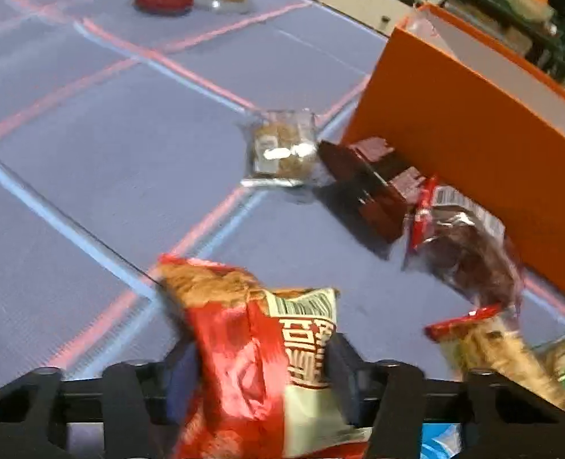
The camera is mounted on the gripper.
[request] Is the spot at (x=58, y=329) located more distant from the camera compared to the spot at (x=193, y=254)?
[reply] No.
[request] What distance separates the spot at (x=85, y=25) from the spot at (x=58, y=329)? A rough figure will do. Say it as you would aloud.
[reply] Thirty-one centimetres.
[request] distance from camera to the spot at (x=85, y=25)? A rough figure will do. Say it as you would aloud.
[reply] Thirty-four centimetres.
[request] The spot at (x=281, y=386) and the spot at (x=184, y=174): which of them is farther from the lens?
[reply] The spot at (x=184, y=174).
